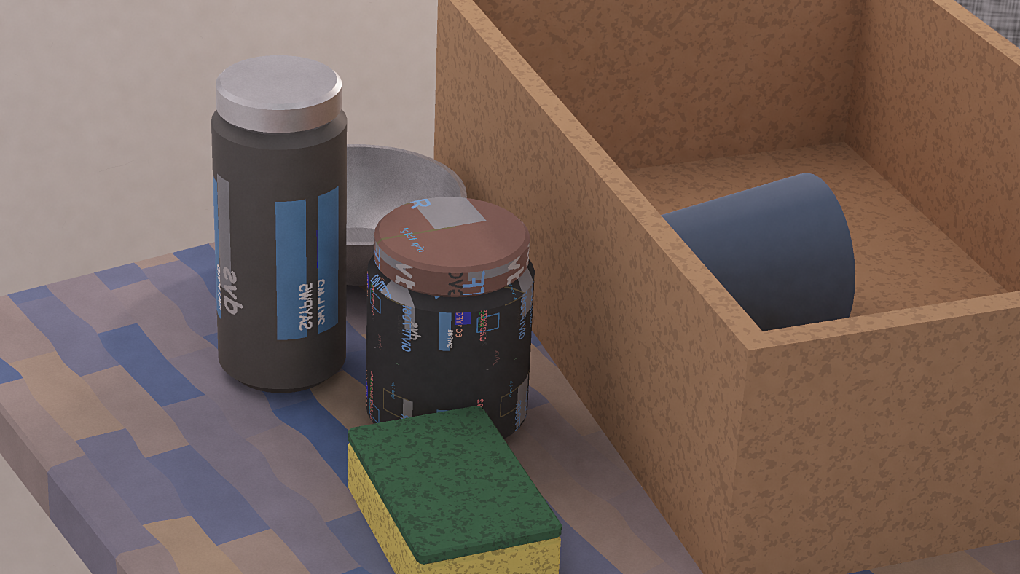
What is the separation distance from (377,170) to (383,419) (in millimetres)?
217

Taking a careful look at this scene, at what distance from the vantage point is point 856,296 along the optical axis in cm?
111.6

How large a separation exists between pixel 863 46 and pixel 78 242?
0.590 metres

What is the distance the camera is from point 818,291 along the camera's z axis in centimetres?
102.8

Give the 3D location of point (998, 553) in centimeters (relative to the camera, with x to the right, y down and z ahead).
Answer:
(20.9, 11.4, 93.5)

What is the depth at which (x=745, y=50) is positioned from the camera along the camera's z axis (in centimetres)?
122.0

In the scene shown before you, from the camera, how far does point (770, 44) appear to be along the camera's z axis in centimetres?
122.3

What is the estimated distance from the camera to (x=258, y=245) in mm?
976

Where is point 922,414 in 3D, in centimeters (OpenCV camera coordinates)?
(16.7, 5.2, 88.8)

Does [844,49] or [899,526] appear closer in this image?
[899,526]

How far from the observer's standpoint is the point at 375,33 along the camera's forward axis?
158.9 cm

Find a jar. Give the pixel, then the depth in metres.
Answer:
(280, 222), 0.970 metres

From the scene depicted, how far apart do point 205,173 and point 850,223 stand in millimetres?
552

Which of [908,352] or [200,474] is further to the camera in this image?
[200,474]

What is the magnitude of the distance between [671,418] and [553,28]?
0.317 meters

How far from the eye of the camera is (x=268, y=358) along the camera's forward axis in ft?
3.297

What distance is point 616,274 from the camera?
96.1 cm

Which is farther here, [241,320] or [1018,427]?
[241,320]
